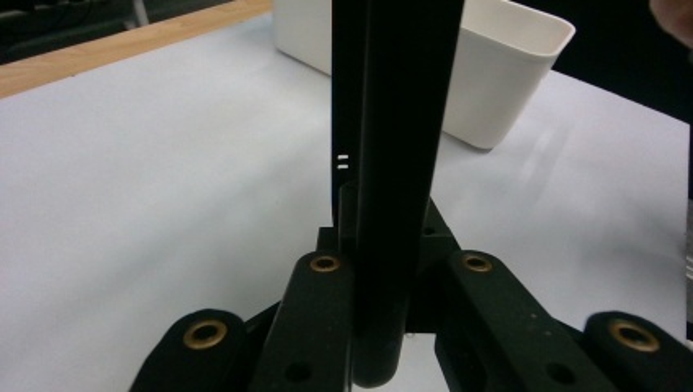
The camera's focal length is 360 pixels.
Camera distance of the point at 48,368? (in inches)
About 6.4 inches.

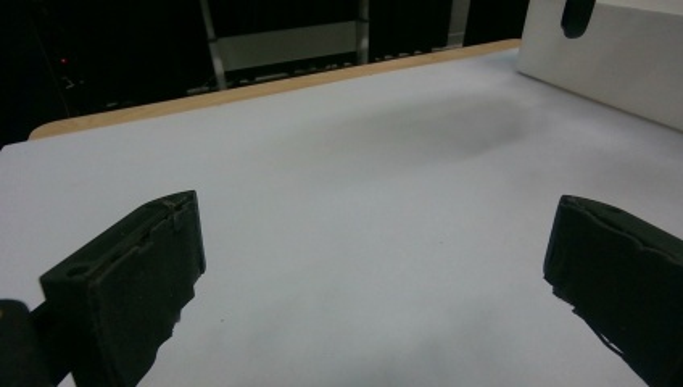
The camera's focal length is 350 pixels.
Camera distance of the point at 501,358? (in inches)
About 6.3 inches.

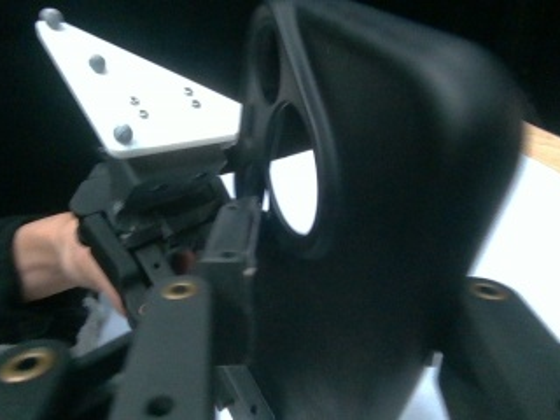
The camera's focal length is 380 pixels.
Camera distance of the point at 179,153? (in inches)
About 6.3 inches.

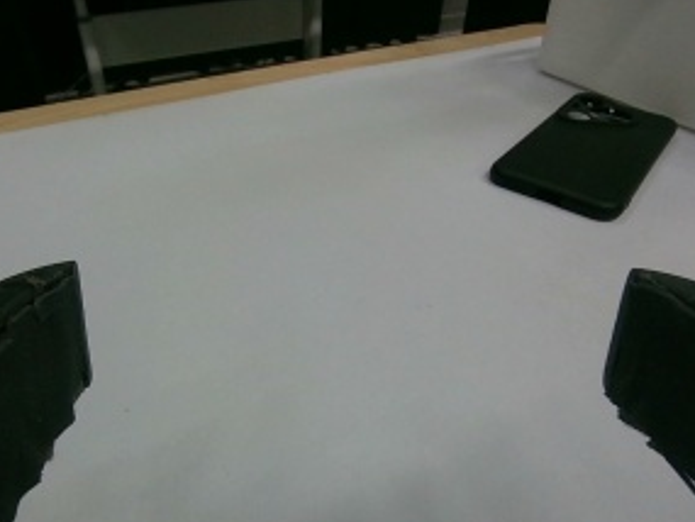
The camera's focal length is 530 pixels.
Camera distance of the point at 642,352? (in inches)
About 3.5 inches.

